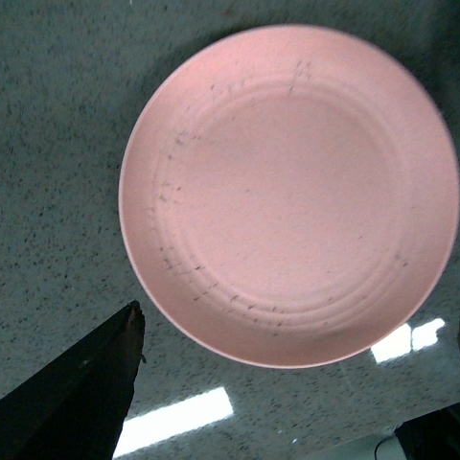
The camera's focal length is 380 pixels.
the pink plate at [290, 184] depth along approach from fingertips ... 17.7 cm
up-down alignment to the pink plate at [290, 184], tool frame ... down by 3.6 cm
